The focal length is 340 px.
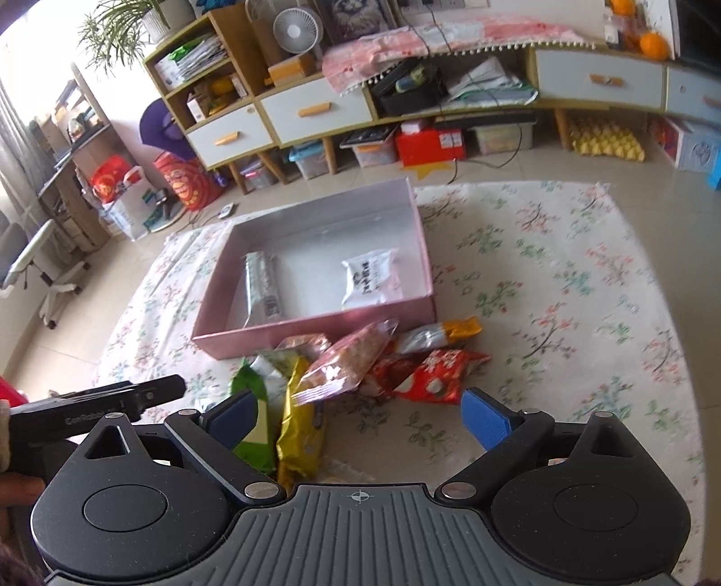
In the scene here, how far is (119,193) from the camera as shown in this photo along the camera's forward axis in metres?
1.325

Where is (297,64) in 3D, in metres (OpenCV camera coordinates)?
(-0.202, -0.767, 0.828)

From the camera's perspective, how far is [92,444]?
0.196 feet

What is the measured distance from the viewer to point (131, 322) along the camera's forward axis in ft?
1.497

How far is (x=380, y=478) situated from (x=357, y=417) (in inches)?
2.14

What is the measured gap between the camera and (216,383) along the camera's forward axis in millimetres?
322

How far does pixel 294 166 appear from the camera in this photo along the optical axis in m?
1.227

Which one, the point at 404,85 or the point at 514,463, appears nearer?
the point at 514,463

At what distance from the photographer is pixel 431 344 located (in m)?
0.249

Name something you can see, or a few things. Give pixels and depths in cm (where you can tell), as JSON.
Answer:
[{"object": "yellow-gold pack", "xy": [302, 433], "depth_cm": 21.4}, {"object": "clear pink-edged bag", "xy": [343, 365]}, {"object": "red wrapper", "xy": [433, 374], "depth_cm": 23.0}]

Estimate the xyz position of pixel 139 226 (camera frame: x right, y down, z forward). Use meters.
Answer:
(-1.215, -0.465, 1.503)

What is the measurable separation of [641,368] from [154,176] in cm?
198.0

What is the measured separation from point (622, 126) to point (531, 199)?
103.3cm

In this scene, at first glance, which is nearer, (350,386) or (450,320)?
(350,386)

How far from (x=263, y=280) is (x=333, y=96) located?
0.828 m

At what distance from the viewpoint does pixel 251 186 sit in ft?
4.262

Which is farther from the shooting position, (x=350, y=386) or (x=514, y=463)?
(x=350, y=386)

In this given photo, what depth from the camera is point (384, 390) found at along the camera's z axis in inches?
9.31
